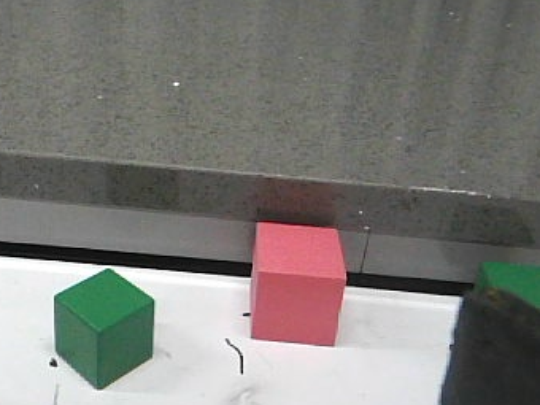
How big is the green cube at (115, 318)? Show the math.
Physical span ≈ 7.2 cm
Edges: (59, 354), (149, 297)
Span in the image = sqrt((149 - 59)^2 + (354 - 297)^2) = 107 px
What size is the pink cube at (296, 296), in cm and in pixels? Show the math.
Physical span ≈ 8.1 cm
Edges: (292, 340), (303, 226)
Span in the image = sqrt((303 - 292)^2 + (340 - 226)^2) = 115 px
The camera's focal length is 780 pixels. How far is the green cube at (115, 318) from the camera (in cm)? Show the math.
Depth = focal length * physical span / span in the image = 780 * 7.2 / 107 = 52.5 cm
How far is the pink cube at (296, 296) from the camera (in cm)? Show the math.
Depth = focal length * physical span / span in the image = 780 * 8.1 / 115 = 54.9 cm
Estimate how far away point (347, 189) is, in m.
0.568
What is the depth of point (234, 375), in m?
0.520
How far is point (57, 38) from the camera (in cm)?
79.1
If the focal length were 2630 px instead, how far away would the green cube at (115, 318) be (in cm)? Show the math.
Depth = focal length * physical span / span in the image = 2630 * 7.2 / 107 = 177.0 cm
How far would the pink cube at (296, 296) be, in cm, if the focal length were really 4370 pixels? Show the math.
Depth = focal length * physical span / span in the image = 4370 * 8.1 / 115 = 307.8 cm
